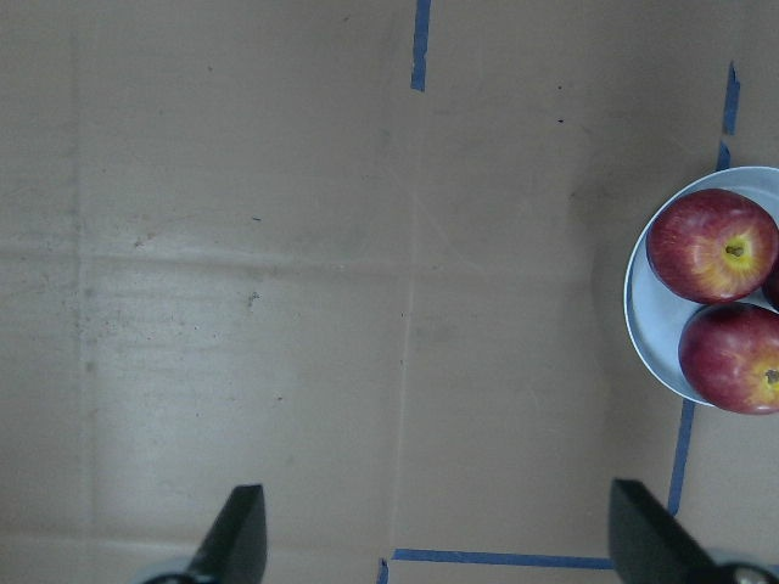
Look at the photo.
<question>From the camera's view, does the gripper sit left or right of the apple at (712, 242)?</question>
<answer>Left</answer>
<question>Is the plate at (659, 315) to the left of the tool center point of the end effector? True or false?</question>
<answer>False</answer>
